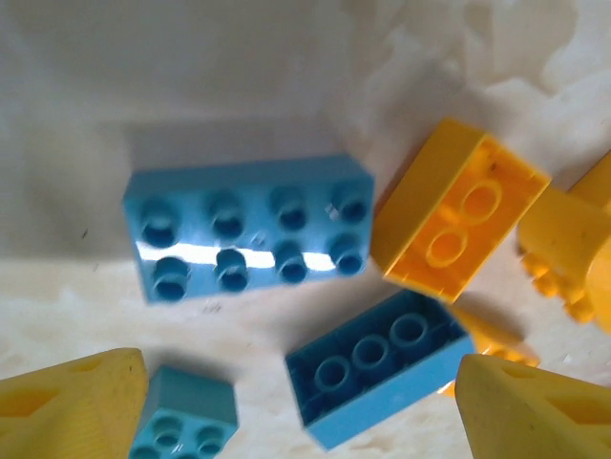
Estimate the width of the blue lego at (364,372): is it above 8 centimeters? nope
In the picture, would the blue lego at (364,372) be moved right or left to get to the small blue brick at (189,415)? left
